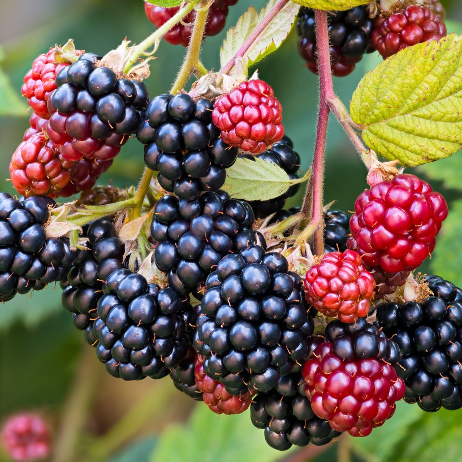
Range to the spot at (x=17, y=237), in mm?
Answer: 173 millimeters.
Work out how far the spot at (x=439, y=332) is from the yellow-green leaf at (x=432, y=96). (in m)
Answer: Roughly 0.039 meters.
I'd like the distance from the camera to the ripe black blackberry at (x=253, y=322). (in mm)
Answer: Depth: 158 millimeters.
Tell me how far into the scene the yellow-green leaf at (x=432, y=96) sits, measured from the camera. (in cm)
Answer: Around 16.9 centimeters.
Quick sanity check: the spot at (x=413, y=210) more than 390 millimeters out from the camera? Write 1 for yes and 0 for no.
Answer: 0
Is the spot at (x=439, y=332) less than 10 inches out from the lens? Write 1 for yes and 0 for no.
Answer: 1
